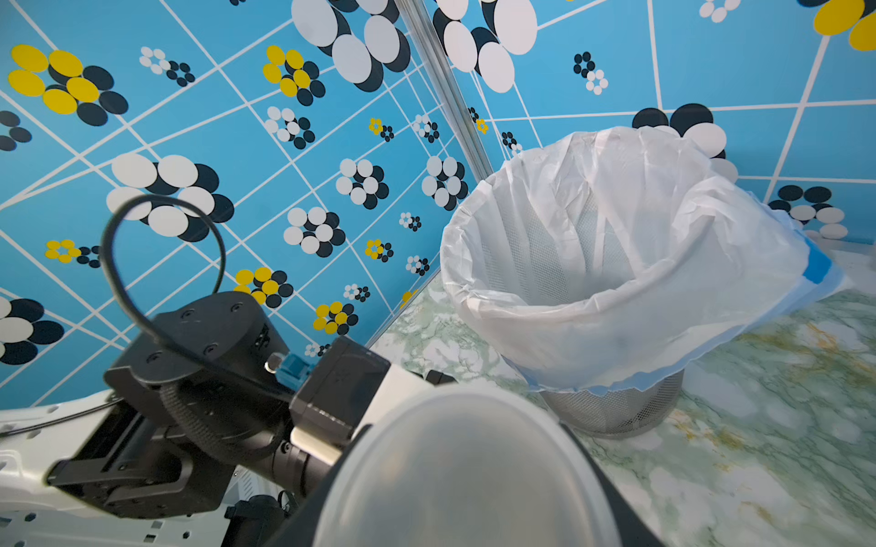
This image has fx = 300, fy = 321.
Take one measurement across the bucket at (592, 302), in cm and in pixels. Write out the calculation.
Physical span ≈ 25.2 cm
Opposite edges: (522, 153), (704, 353)
Span in the image = √((704 - 522)² + (353 - 153)²) = 270 px
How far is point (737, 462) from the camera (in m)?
0.31
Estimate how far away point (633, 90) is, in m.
0.48
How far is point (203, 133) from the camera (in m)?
0.49
